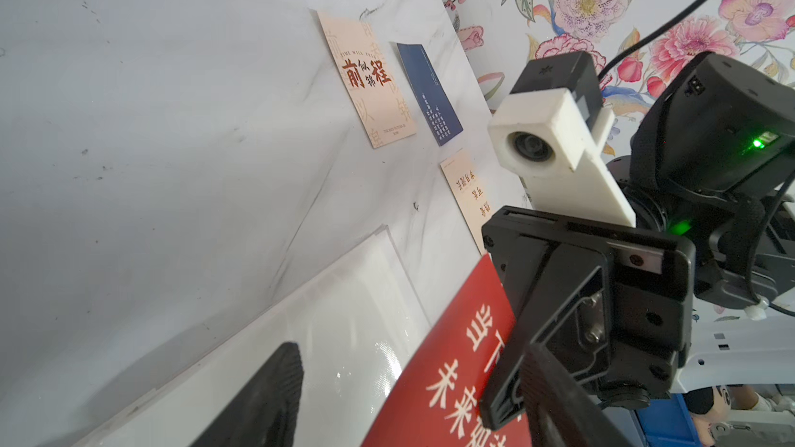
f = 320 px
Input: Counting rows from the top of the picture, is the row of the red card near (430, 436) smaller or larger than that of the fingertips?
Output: Larger
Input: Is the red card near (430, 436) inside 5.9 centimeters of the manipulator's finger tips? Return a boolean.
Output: True
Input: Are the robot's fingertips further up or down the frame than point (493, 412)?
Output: Up
